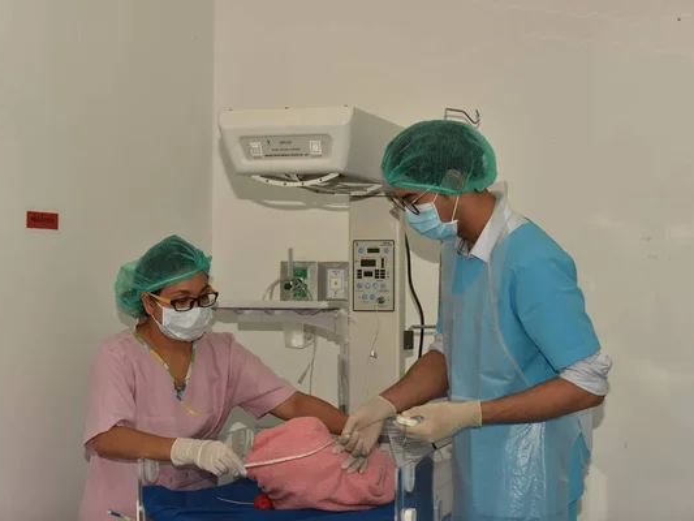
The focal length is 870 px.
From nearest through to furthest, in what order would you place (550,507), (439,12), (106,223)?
(550,507), (106,223), (439,12)

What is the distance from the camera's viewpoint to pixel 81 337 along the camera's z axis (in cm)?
248

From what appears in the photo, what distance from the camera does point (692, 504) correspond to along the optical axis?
9.14 ft

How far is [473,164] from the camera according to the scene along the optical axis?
187 cm

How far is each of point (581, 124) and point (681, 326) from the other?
0.74 metres

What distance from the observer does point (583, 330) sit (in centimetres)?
174

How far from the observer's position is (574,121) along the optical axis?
2926 mm

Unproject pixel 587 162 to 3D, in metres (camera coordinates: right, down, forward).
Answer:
(0.81, -0.33, 2.91)

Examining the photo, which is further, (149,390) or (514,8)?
(514,8)

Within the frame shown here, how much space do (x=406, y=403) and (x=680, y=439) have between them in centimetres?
117

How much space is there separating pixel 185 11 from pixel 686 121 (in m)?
1.77

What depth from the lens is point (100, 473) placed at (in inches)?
84.6

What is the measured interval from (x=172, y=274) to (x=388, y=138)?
711 mm

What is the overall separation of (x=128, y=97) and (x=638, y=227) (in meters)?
1.71

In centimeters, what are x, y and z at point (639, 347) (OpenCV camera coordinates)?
(96, 28, 284)

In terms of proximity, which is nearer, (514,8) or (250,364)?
(250,364)

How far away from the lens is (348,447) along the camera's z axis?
6.23 ft

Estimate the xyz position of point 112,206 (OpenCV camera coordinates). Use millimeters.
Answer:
(-722, -166, 2654)

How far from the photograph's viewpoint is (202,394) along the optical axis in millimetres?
2285

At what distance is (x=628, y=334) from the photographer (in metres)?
2.86

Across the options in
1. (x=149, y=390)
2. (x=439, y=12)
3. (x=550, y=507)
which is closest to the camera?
(x=550, y=507)

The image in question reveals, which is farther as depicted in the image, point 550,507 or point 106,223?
point 106,223

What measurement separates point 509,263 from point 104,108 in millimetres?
1411
